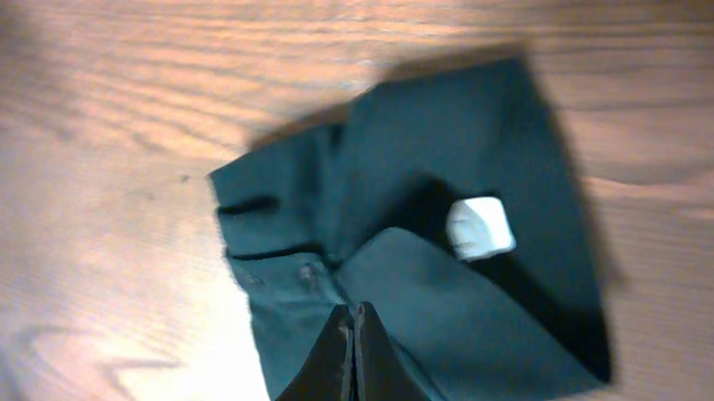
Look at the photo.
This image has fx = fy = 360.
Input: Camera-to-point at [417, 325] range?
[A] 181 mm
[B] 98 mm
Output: A
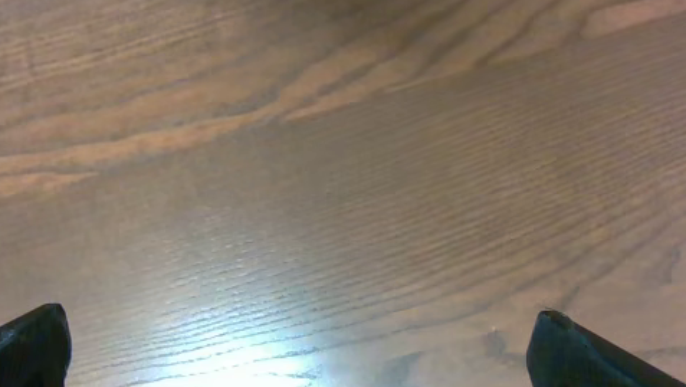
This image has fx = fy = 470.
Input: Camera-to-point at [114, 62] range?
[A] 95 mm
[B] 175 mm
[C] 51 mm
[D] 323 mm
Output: D
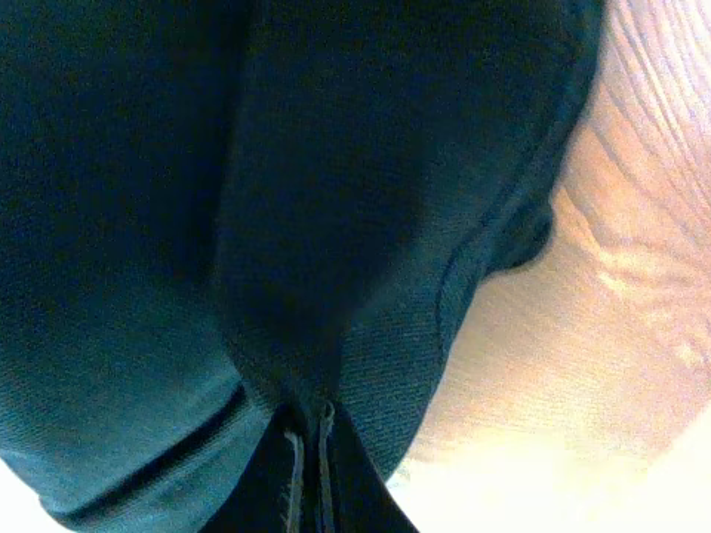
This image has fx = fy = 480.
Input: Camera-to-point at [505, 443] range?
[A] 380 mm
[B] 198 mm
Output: A
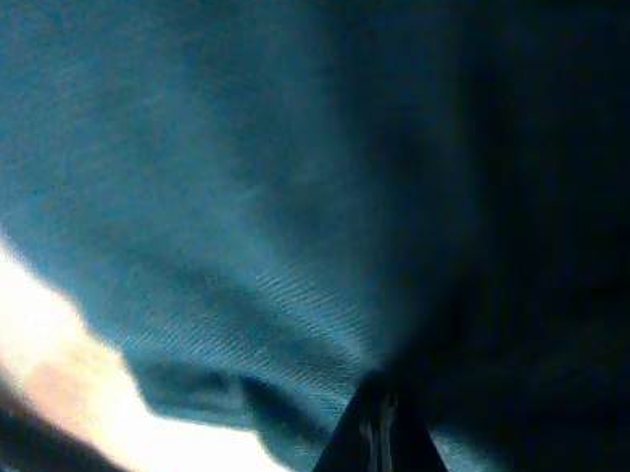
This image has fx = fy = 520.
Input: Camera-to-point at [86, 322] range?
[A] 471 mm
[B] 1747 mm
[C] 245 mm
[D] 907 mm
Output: C
